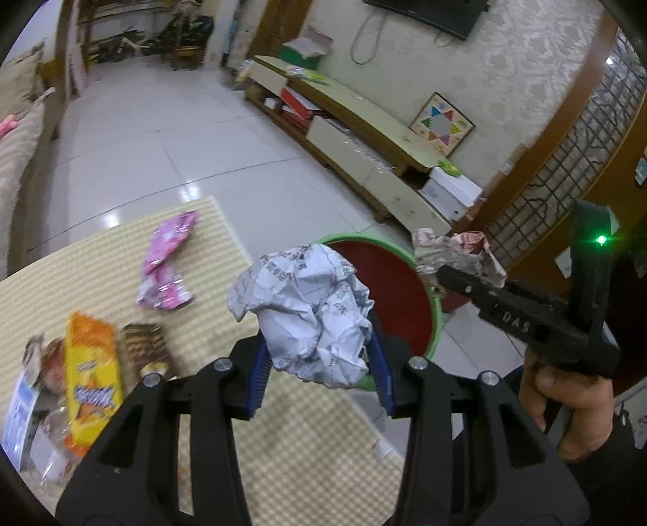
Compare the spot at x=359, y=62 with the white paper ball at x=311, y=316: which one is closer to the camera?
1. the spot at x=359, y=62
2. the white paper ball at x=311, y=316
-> 2.
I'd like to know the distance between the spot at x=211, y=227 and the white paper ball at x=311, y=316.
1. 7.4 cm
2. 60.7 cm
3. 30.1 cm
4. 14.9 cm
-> 3.
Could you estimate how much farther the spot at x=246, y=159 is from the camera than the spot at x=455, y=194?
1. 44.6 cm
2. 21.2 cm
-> 2.
